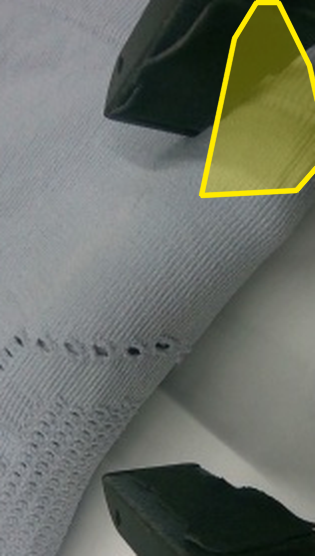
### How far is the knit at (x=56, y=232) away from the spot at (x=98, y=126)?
2.8 cm.

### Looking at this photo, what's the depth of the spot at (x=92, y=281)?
8.5 cm.

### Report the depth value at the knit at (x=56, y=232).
10.0 cm.

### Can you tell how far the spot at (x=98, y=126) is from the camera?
10.7 cm.

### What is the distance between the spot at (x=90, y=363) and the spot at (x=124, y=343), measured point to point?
0.8 cm.

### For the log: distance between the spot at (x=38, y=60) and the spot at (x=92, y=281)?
8.2 cm.

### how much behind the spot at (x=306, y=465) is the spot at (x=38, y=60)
3.6 cm.

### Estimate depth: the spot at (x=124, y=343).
8.2 cm.

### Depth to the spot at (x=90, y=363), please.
8.2 cm.

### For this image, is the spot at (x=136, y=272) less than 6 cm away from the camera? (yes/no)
No.

